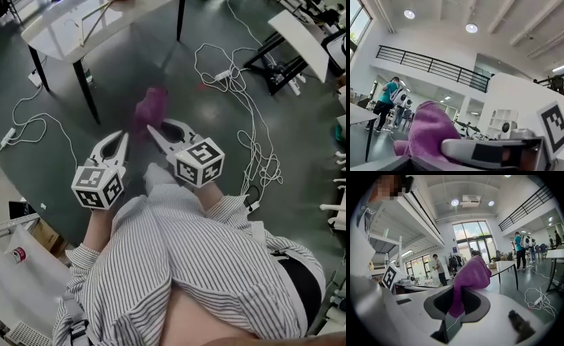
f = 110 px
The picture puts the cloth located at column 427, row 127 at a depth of 0.14 metres.
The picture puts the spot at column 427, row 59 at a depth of 5.64 metres.
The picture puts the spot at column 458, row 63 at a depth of 6.07 metres.
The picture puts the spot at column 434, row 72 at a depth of 5.62 metres.
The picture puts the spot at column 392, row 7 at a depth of 5.05 metres.
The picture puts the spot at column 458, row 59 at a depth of 6.13 metres.
